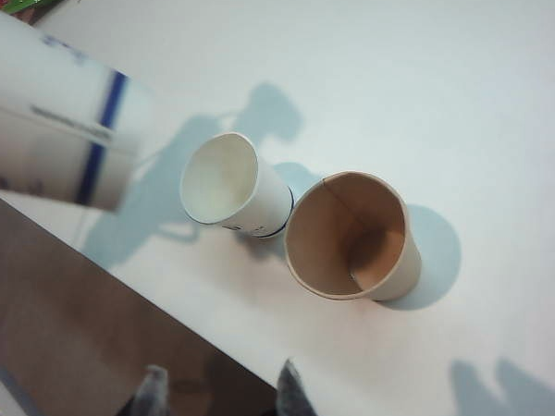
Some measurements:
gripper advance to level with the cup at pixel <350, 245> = 20 centimeters.
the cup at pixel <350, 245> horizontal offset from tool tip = Right: 7 centimeters.
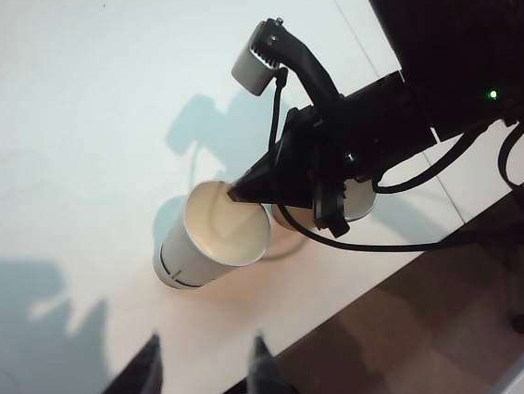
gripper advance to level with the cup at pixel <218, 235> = 22 centimeters.
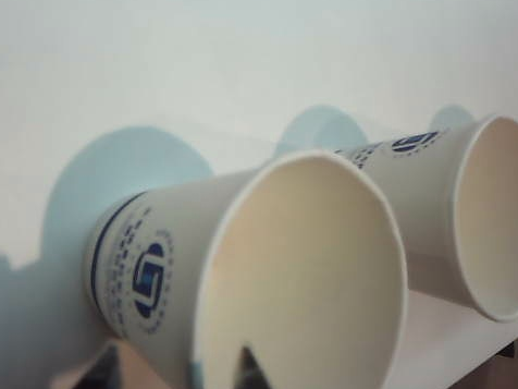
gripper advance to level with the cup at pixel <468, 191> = 12 centimeters.
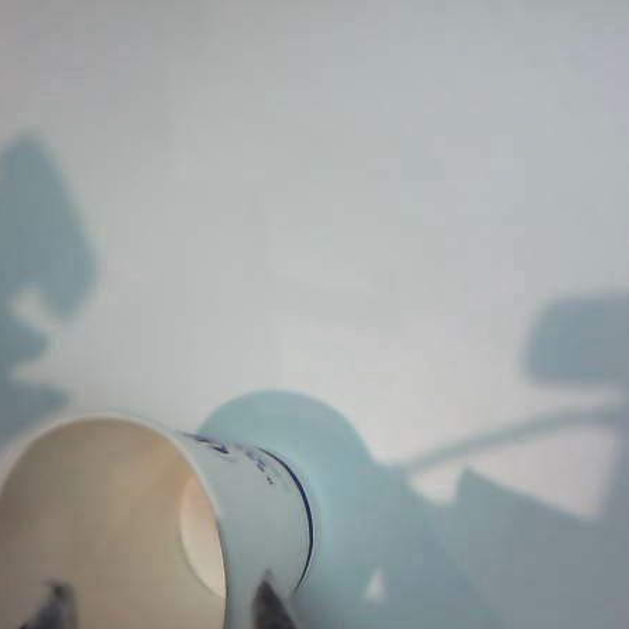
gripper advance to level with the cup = 10 centimeters.
